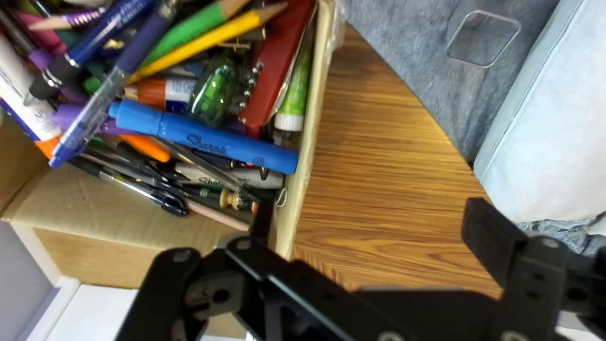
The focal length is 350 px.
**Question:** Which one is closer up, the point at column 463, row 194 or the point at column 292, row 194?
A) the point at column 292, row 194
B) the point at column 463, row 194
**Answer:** A

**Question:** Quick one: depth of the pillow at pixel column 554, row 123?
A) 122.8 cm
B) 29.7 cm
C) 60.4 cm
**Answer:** C

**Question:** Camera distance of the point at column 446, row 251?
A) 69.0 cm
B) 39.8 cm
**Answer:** B

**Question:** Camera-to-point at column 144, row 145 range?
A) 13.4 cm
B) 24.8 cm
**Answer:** B

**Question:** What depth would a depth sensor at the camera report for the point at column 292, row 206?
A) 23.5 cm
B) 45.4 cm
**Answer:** A

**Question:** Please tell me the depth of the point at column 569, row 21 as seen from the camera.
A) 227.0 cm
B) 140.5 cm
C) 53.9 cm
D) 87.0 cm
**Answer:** C

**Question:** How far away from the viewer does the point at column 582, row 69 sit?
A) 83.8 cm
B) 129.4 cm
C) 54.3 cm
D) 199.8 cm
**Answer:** C

